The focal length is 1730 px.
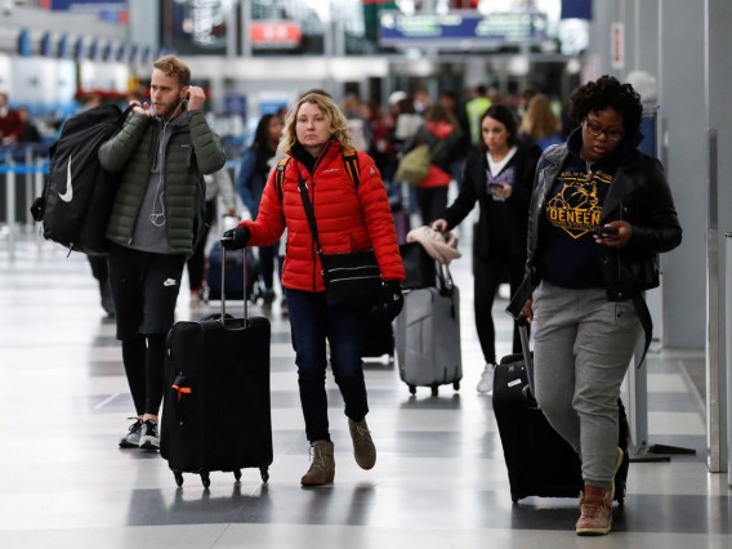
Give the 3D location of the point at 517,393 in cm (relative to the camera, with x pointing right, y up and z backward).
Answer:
(59, -47, -675)

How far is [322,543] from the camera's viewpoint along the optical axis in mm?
6206

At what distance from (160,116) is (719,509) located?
3152 millimetres

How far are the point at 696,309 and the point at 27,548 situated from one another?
697 cm

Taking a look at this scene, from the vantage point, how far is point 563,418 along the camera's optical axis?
6352 mm

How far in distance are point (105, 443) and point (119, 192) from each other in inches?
50.2

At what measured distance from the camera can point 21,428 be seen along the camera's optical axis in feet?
29.4

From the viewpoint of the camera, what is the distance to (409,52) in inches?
2287

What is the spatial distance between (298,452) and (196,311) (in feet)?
22.6

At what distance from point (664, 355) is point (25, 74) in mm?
29063

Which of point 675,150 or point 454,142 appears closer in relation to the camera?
point 675,150

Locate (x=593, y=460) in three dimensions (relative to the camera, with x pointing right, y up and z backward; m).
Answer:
(0.82, -0.67, -6.25)

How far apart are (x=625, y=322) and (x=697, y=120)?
621cm

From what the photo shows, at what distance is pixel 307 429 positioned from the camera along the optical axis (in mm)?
7374

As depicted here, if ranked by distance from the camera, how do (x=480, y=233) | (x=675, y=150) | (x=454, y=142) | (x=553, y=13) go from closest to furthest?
(x=480, y=233)
(x=675, y=150)
(x=454, y=142)
(x=553, y=13)

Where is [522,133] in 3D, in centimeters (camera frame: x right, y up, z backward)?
(139, 126, -1537)

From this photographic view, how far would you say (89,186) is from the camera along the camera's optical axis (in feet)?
26.4

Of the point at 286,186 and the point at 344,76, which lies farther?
the point at 344,76

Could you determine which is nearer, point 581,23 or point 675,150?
point 675,150

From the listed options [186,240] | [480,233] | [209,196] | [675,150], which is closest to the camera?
[186,240]

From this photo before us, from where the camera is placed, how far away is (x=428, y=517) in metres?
6.67

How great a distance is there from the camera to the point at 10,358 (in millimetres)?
11956

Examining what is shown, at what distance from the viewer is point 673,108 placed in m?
12.2
